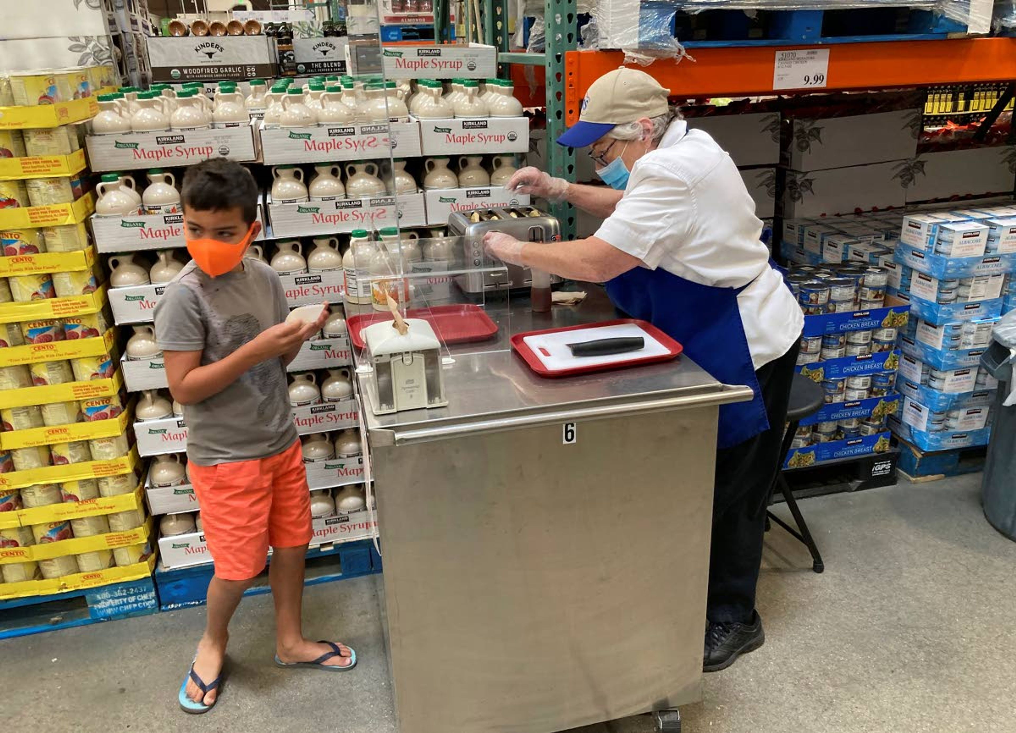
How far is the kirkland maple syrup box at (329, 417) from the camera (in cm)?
272.1
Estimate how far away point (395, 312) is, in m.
1.679
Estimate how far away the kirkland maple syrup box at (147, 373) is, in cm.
251.4
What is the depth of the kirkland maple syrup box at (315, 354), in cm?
264.8
